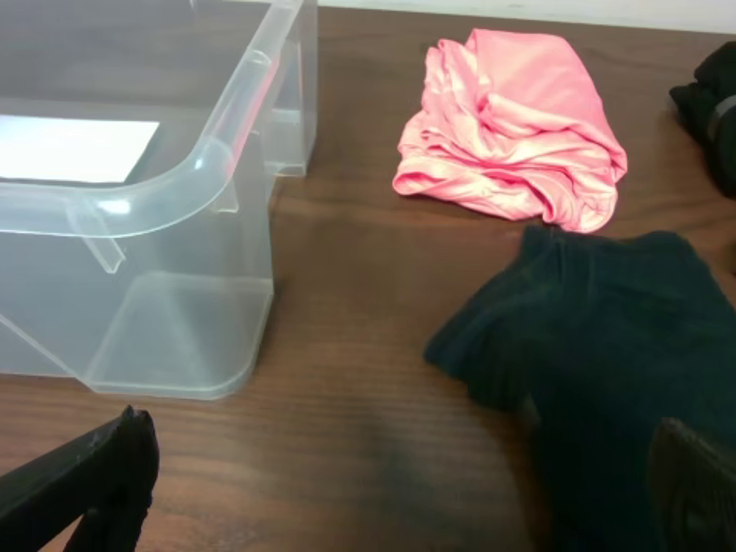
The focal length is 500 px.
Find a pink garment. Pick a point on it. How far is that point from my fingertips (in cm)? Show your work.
Where the fingertips would meet: pixel (400, 456), depth ≈ 9.5 cm
Pink garment: pixel (509, 147), depth ≈ 32.2 cm
Forward = object depth - fingertip depth = 32.2 - 9.5 = 22.7 cm
Right of the fingertips ≈ 7.0 cm
Down from the fingertips ≈ -11.6 cm
Distance = √(forward² + right² + down²) = √(22.7² + 7.0² + (-11.6)²) = 26.4 cm
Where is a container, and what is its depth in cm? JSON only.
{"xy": [94, 282], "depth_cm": 15.5}
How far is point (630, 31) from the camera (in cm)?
53.4
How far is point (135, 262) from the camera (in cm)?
14.6
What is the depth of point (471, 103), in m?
0.357
